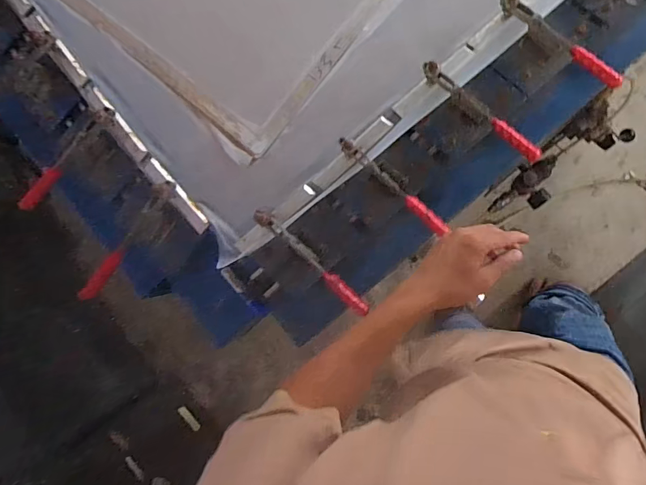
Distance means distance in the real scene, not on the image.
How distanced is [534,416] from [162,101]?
0.73 meters

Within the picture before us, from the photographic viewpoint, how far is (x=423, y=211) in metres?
0.61

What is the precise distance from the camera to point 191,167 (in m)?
0.75

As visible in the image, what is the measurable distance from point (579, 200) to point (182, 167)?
1.15 m

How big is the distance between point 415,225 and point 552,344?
0.28 m

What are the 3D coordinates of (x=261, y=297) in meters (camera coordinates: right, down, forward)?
(-0.095, 0.087, 0.750)

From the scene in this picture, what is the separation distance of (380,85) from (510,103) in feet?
0.70

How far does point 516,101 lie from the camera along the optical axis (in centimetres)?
63.1

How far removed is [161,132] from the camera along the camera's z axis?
77.7 cm

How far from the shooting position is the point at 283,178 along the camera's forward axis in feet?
2.35

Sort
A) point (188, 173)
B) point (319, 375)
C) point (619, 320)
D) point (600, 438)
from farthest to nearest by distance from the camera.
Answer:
point (619, 320)
point (188, 173)
point (319, 375)
point (600, 438)

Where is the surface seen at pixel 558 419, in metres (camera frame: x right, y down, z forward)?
(0.204, 0.152, 0.357)

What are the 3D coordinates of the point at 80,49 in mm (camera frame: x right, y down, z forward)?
(-417, -342, 806)

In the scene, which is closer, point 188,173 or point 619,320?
point 188,173

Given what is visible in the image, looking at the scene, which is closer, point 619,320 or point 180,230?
point 180,230

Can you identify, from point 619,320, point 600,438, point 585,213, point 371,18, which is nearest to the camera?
point 600,438

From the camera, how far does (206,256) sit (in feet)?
2.75

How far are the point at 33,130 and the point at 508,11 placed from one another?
0.91 meters

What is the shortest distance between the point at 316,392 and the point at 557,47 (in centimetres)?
59.3

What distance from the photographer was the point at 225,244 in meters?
0.73

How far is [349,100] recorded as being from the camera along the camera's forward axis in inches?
27.61

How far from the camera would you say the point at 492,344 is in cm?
59.6

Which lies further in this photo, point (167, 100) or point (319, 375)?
point (167, 100)
